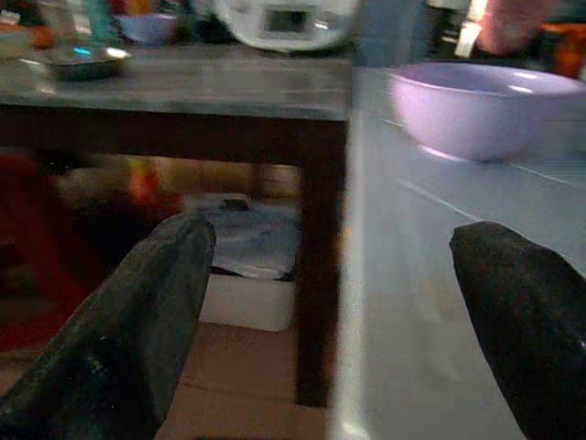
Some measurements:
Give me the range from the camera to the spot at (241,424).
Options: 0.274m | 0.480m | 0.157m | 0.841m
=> 0.841m
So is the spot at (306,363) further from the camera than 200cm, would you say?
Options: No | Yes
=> No
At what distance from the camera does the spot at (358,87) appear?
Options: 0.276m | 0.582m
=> 0.582m
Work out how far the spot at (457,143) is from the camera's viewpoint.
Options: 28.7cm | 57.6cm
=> 28.7cm
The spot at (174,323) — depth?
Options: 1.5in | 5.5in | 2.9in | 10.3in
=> 2.9in
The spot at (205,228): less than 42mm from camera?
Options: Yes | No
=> No
